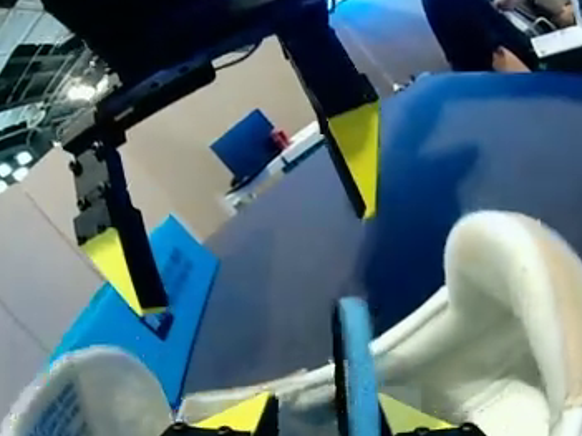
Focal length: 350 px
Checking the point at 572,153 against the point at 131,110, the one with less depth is the point at 131,110.
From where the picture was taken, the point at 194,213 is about 103.6 in away.
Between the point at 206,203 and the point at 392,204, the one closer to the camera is the point at 392,204.
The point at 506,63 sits 34.6 in from the camera.
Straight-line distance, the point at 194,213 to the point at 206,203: 5.2 in.
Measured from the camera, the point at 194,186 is 100.1 in away.
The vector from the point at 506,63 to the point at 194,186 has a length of 85.5 in.
